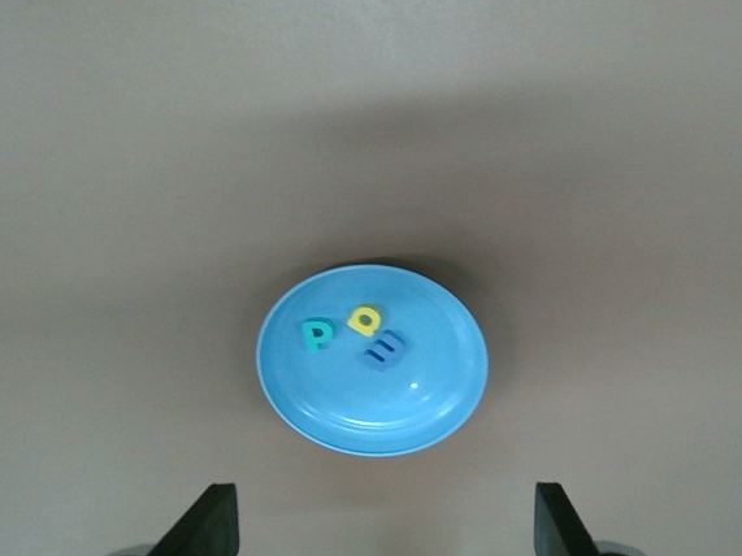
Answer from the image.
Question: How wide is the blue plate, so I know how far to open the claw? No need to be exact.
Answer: 20 cm.

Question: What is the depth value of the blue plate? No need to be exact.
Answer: 44 cm.

